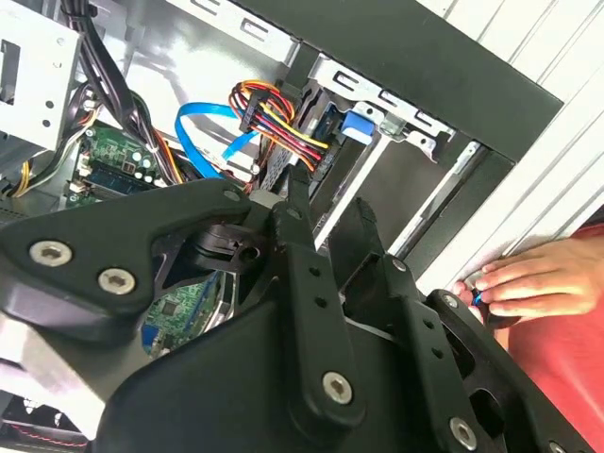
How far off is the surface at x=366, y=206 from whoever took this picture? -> 15.1 centimeters.
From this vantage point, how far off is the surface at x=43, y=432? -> 32.5 centimeters.
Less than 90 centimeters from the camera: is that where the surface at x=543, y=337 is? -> Yes.
